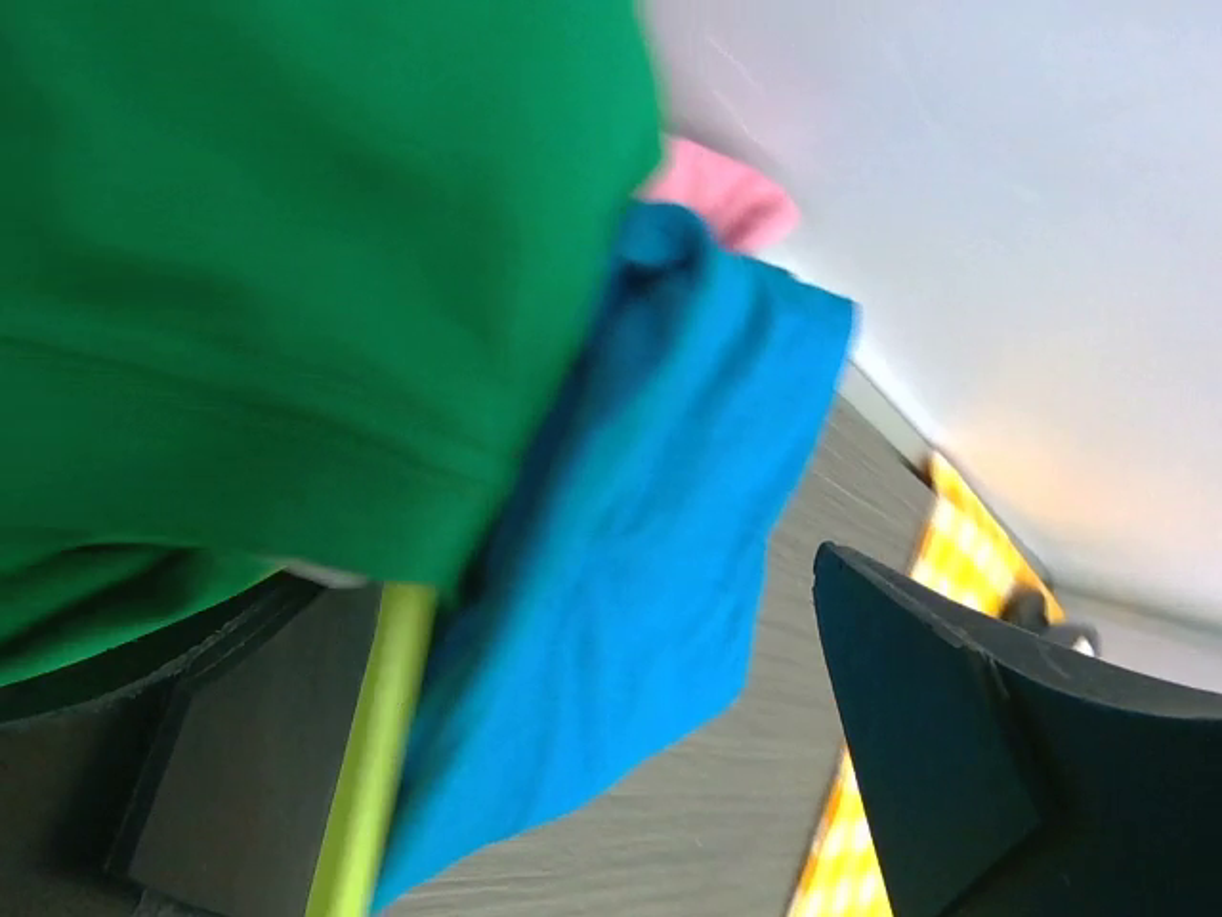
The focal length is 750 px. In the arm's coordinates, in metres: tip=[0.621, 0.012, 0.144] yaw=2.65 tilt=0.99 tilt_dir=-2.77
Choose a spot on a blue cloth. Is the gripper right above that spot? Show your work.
Blue cloth: at (600, 639)
Spot straight below the gripper: (527, 532)
Offset right in the picture ≈ 0.051 m
Offset up in the picture ≈ -0.050 m
Picture right, in the arm's axes = (cos(yaw), sin(yaw)) = (cos(2.65), sin(2.65)) = (-0.882, 0.472)
Picture up, in the arm's axes = (-sin(yaw), cos(yaw)) = (-0.472, -0.882)
Move = offset right × picture right + offset up × picture up = 0.051 × (-0.882, 0.472) + (-0.050) × (-0.472, -0.882) = (-0.021, 0.068) m
Goal = tip + move = (0.621, 0.012) + (-0.021, 0.068) = (0.600, 0.080) m
Distance to move = √((-0.021)² + 0.068²) = 0.071 m
Lined up (within 0.02 m)? 0.071 ≥ 0.02, so no
